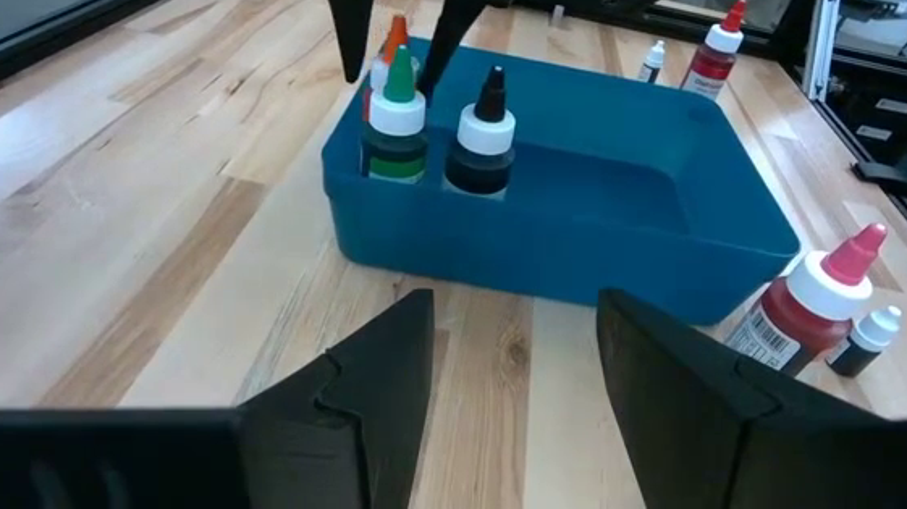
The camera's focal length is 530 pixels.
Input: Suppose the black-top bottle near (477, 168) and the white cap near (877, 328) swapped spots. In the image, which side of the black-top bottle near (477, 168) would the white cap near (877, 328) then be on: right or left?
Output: left
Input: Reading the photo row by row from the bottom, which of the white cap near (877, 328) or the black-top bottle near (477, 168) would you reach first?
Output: the white cap
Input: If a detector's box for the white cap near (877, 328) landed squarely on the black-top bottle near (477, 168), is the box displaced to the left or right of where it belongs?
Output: left
